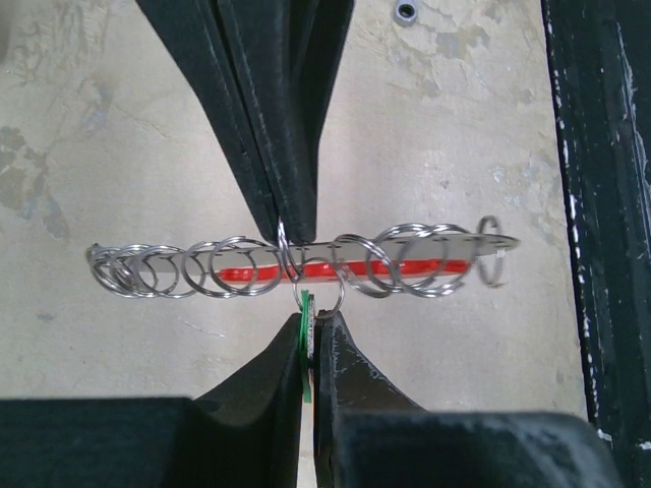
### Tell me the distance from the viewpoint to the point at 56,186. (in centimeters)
30.9 cm

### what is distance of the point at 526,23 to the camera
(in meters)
0.373 m

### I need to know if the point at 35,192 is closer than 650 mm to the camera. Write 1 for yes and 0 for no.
1

